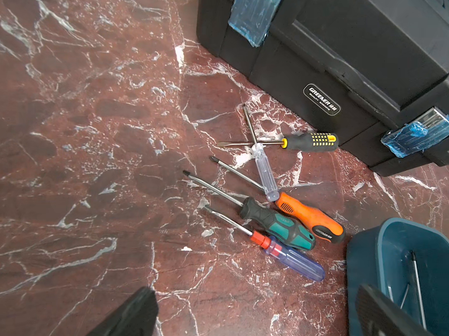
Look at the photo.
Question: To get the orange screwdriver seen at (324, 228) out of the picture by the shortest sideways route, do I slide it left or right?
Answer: right

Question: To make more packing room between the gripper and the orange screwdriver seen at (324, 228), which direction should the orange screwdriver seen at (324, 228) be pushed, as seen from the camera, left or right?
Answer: right

